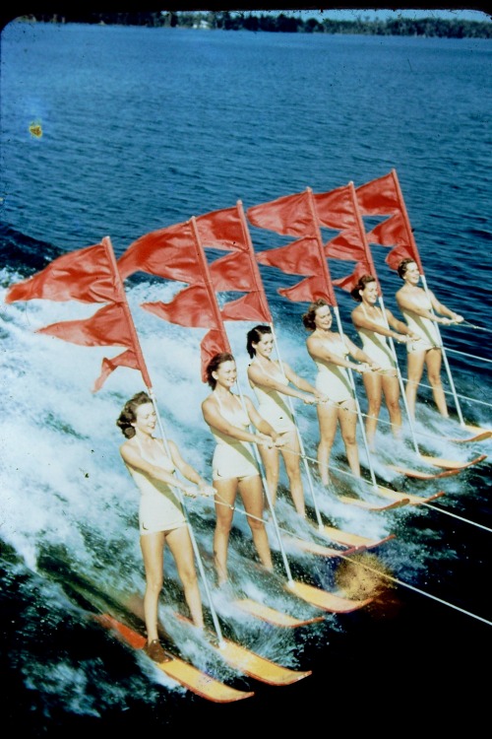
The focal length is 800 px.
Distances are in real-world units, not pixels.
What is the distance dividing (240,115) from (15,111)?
393 inches

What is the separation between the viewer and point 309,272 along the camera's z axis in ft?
36.1

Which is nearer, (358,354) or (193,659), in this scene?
(193,659)

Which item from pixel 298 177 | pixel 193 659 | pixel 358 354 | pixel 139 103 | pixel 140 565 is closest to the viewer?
pixel 193 659

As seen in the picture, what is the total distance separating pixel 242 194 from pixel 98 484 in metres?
15.9

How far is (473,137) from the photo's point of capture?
3281 centimetres

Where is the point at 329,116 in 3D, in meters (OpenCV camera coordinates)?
(3.80, -11.53, 36.69)

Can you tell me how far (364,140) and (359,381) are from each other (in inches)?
771

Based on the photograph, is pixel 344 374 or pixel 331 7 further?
pixel 344 374

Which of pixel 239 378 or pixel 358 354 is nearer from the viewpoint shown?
pixel 358 354

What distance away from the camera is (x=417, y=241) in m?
21.3

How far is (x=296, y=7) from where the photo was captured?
5445mm

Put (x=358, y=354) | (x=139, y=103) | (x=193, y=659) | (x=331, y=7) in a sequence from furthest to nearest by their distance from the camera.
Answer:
1. (x=139, y=103)
2. (x=358, y=354)
3. (x=193, y=659)
4. (x=331, y=7)

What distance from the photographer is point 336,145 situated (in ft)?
101

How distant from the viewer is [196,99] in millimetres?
41812

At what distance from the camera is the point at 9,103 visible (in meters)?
35.3

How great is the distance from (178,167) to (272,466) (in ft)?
68.0

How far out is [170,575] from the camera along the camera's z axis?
8.82 metres

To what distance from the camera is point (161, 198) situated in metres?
25.0

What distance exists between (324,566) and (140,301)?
9173 millimetres

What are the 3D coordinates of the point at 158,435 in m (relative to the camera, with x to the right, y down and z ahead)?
(-1.34, 1.01, 12.34)

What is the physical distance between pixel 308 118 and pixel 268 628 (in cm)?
3137

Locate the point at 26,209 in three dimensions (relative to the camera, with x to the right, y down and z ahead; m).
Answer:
(-6.37, -4.63, 23.27)
